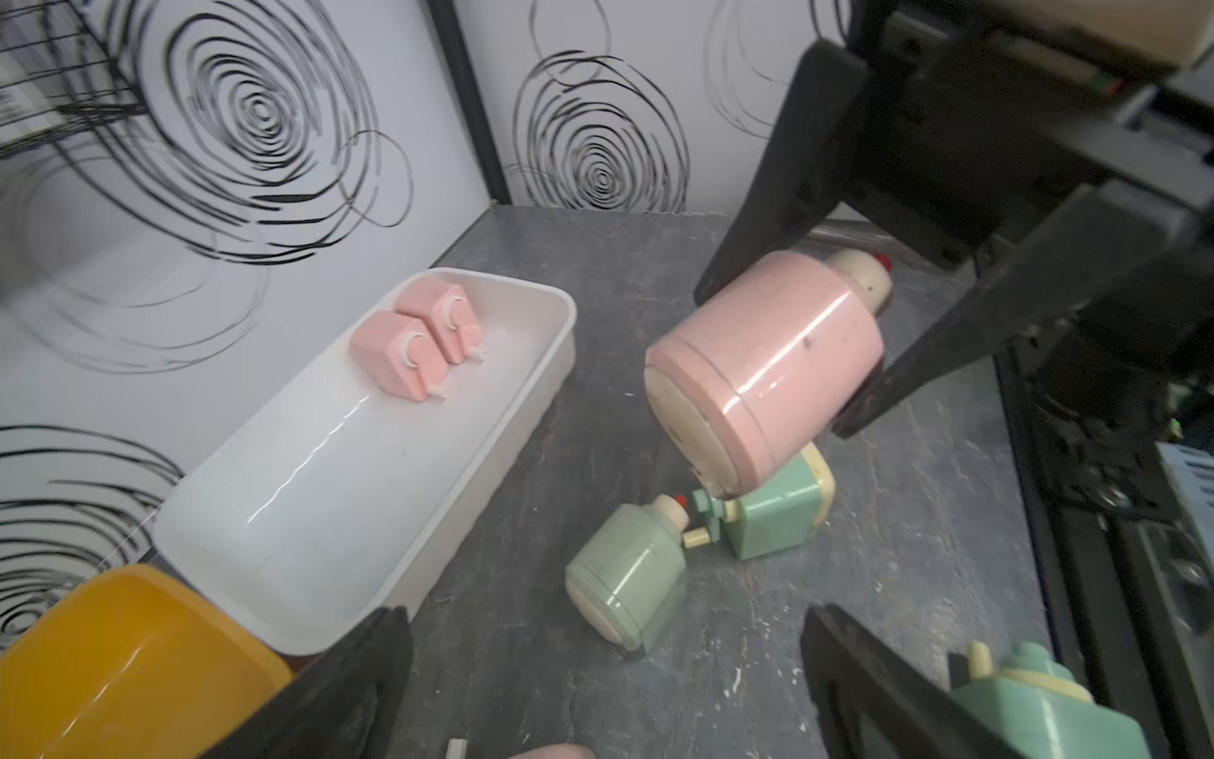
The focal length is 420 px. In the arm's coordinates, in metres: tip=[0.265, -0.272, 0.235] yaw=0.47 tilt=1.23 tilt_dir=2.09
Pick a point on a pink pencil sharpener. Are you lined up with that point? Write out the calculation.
Pink pencil sharpener: at (752, 375)
Spot straight below the gripper: (658, 743)
Error right in the image: about 0.044 m
Error up in the image: about 0.054 m
Image right, in the arm's axes = (cos(yaw), sin(yaw)) = (cos(0.47), sin(0.47)) = (0.892, 0.453)
Image up, in the arm's axes = (-sin(yaw), cos(yaw)) = (-0.453, 0.892)
Move = error right * image right + error up * image up = 0.044 * (0.892, 0.453) + 0.054 * (-0.453, 0.892) = (0.015, 0.068) m
Target = tip + move = (0.265, -0.272) + (0.015, 0.068) = (0.280, -0.204) m
Length of the move = sqrt(0.015^2 + 0.068^2) = 0.070 m
Lined up (within 0.02 m)? 0.070 >= 0.02, so no
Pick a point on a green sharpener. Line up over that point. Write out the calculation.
Green sharpener: at (626, 575)
Spot straight below the gripper: (658, 743)
Error right in the image: about -0.008 m
Error up in the image: about 0.062 m
Image right, in the arm's axes = (cos(yaw), sin(yaw)) = (cos(0.47), sin(0.47)) = (0.892, 0.453)
Image up, in the arm's axes = (-sin(yaw), cos(yaw)) = (-0.453, 0.892)
Move = error right * image right + error up * image up = -0.008 * (0.892, 0.453) + 0.062 * (-0.453, 0.892) = (-0.035, 0.052) m
Target = tip + move = (0.265, -0.272) + (-0.035, 0.052) = (0.230, -0.220) m
Length of the move = sqrt((-0.035)^2 + 0.052^2) = 0.063 m
Lined up already (within 0.02 m)? 0.063 >= 0.02, so no
